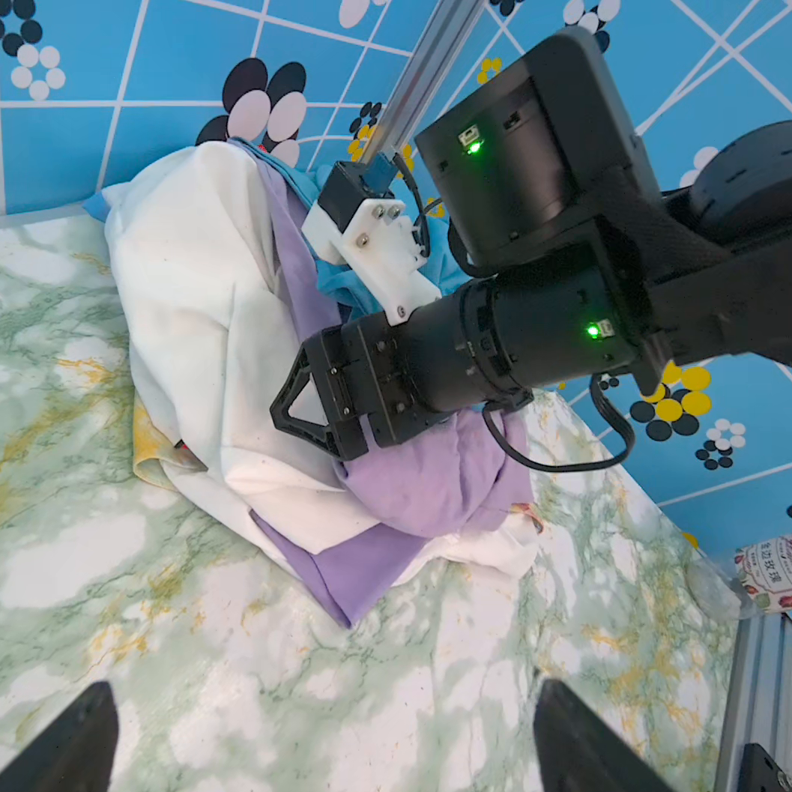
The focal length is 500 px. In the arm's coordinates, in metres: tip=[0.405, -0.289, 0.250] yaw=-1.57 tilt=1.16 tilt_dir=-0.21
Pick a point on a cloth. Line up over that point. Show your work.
Cloth: pixel (444, 482)
Where the gripper would land: (126, 784)
Offset right in the picture: about 0.156 m
Offset up in the picture: about 0.152 m
Picture right, in the arm's axes = (cos(yaw), sin(yaw)) = (cos(-1.57), sin(-1.57)) = (0.001, -1.000)
Picture up, in the arm's axes = (-sin(yaw), cos(yaw)) = (1.000, 0.001)
Move = offset right * picture right + offset up * picture up = 0.156 * (0.001, -1.000) + 0.152 * (1.000, 0.001) = (0.152, -0.156) m
Goal = tip + move = (0.405, -0.289) + (0.152, -0.156) = (0.557, -0.445) m
Distance to move = sqrt(0.152^2 + (-0.156)^2) = 0.218 m
Lined up already (within 0.02 m)? 0.218 >= 0.02, so no
